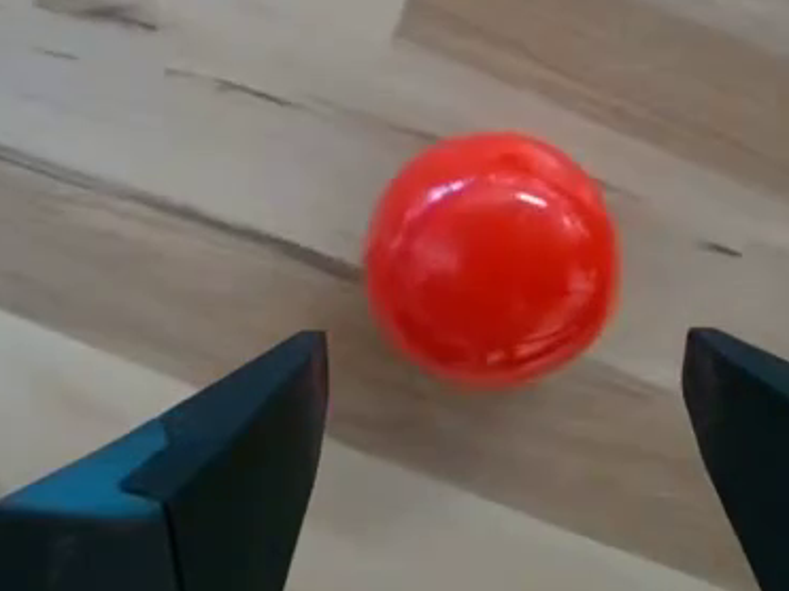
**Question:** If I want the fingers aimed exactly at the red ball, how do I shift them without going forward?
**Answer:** Left by 0.2 centimetres, then up by 0.6 centimetres.

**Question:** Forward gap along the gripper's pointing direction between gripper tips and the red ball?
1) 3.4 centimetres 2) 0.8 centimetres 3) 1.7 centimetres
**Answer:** 1

